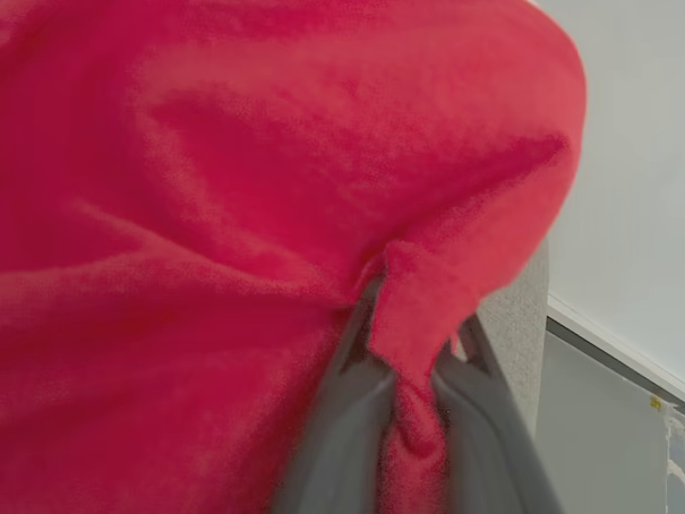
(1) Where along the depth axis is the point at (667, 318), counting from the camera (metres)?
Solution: 0.584
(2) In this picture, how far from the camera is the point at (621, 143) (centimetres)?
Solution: 42.1
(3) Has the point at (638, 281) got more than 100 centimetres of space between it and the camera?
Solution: no
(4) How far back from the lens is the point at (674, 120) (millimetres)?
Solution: 387
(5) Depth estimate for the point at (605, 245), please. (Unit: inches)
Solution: 20.5
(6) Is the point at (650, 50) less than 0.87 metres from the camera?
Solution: yes
